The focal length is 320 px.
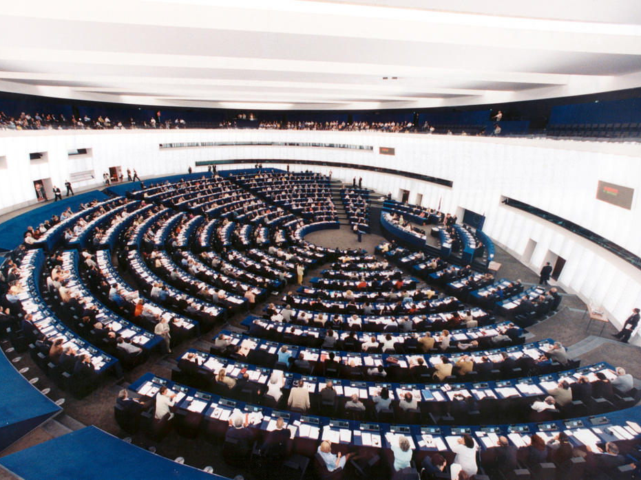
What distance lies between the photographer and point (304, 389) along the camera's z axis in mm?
7102

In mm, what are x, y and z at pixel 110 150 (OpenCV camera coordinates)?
(-17909, -7593, 26769)

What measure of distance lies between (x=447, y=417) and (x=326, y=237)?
54.9 feet

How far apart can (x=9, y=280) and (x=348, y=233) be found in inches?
746

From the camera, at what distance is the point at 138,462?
5.15 m

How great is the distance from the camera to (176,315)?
10.2 metres

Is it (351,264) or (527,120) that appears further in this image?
(527,120)

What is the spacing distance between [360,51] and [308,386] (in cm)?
1040

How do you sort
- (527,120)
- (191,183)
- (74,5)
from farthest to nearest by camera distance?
(191,183), (527,120), (74,5)

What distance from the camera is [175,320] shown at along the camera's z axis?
998 centimetres

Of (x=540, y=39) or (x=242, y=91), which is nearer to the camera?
(x=540, y=39)

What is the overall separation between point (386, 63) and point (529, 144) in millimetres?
12158

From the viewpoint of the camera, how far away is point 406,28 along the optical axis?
913 cm

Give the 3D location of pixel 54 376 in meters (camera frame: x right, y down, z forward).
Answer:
(-6.47, 3.32, 7.60)

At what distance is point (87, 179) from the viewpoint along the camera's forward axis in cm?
2510

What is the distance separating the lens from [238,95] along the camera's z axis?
2708 centimetres

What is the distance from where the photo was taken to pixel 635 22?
831cm

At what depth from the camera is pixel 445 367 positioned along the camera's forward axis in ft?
27.5

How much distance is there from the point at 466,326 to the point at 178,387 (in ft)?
30.2

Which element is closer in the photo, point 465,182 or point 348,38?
point 348,38

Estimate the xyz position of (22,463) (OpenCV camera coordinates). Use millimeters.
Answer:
(-4356, 3272, 4550)

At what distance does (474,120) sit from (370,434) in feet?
93.7

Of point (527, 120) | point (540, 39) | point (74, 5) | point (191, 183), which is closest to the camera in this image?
point (74, 5)
